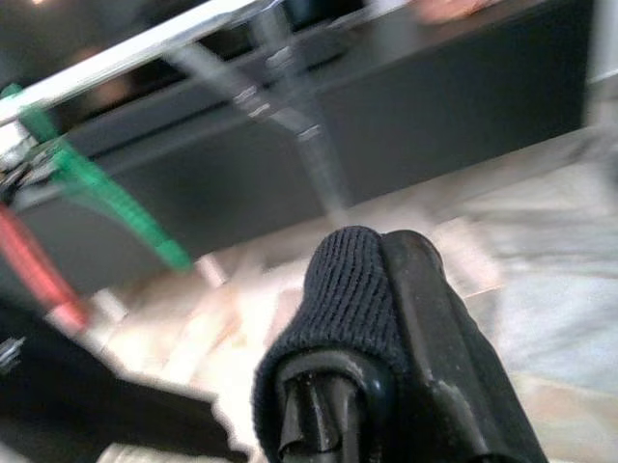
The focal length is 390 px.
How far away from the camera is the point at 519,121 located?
0.928 meters

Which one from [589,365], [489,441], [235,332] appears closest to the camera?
[489,441]

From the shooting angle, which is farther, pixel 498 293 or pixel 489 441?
pixel 498 293

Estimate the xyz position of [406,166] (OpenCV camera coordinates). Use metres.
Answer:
(0.238, -0.149, 0.968)

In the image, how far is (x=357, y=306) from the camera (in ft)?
0.236

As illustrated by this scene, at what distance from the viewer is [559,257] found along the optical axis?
96.2cm

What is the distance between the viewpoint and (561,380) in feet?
2.580

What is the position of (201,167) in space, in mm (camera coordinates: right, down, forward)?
(-248, -139, 915)

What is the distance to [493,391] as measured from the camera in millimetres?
80

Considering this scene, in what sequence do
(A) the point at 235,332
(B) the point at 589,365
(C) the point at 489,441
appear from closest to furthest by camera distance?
(C) the point at 489,441 < (B) the point at 589,365 < (A) the point at 235,332

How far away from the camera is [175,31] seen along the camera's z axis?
0.345 metres

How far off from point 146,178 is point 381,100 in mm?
566

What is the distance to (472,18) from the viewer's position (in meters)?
0.866

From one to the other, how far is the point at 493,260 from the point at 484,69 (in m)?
0.471

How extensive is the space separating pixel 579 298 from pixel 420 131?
20.19 inches

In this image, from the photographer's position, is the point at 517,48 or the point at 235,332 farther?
the point at 235,332

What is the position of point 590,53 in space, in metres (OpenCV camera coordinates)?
(0.620, -0.383, 0.871)

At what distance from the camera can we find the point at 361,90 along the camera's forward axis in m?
0.849

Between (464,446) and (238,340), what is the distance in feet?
3.709

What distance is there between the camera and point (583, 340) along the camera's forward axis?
818 mm

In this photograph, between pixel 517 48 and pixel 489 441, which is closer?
pixel 489 441

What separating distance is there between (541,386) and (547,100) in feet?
2.058

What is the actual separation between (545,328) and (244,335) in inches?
30.05
